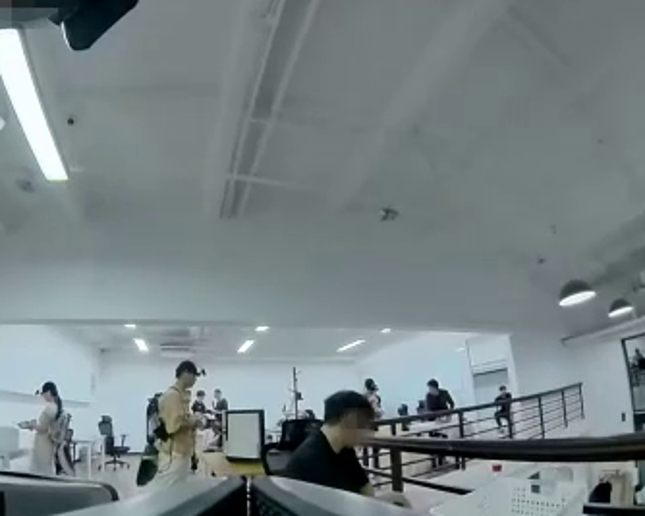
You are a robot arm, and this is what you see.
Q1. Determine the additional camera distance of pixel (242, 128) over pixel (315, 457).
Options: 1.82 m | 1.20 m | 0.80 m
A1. 1.20 m

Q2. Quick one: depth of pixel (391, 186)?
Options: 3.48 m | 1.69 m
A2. 3.48 m

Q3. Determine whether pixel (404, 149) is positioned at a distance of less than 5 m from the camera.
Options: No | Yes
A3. Yes

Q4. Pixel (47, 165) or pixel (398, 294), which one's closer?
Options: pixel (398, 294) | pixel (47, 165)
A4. pixel (47, 165)

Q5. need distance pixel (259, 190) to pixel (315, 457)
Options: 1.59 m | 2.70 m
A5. 2.70 m

